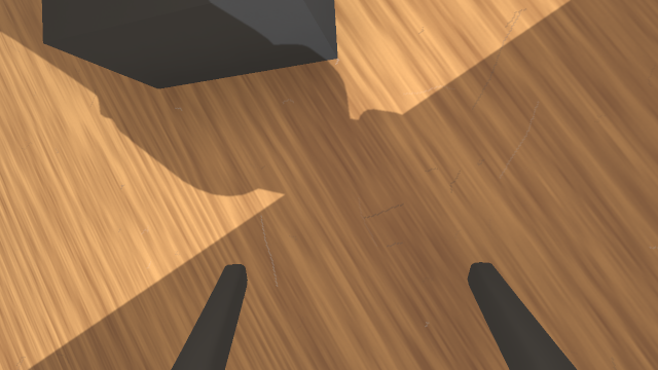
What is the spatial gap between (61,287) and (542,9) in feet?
0.822

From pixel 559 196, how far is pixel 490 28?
6.5 centimetres

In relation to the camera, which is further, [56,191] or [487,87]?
[56,191]

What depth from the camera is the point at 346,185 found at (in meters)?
0.133

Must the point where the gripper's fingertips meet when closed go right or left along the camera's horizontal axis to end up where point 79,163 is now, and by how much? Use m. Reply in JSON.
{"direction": "left", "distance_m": 0.138}

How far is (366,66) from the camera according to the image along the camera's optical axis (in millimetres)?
132

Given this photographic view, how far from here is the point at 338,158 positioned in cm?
13.4

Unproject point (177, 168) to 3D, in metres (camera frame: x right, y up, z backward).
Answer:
(-0.071, 0.008, -0.154)

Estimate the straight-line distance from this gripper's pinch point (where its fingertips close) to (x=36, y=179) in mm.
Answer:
185

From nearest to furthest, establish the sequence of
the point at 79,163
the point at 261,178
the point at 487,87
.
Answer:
the point at 487,87 < the point at 261,178 < the point at 79,163

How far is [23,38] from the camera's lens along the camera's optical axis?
0.182 metres

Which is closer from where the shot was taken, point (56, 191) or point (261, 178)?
point (261, 178)

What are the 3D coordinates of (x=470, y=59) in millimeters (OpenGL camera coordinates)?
(53, 47, -122)

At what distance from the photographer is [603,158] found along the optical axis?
110mm

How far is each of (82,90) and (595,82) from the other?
0.227 metres

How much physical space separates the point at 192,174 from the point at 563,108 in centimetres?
15.1

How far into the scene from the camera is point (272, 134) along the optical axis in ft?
0.465

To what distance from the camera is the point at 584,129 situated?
0.366 feet

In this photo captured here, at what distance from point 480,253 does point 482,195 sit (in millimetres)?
21

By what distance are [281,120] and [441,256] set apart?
85 mm

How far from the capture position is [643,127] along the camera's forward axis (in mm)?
107

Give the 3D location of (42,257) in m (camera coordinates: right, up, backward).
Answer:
(-0.153, -0.039, -0.175)

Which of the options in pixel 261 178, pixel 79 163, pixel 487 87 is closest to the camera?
pixel 487 87

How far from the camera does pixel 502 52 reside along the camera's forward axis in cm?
11.9

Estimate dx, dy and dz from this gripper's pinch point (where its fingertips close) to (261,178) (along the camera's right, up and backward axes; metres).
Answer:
(-0.039, 0.031, -0.038)
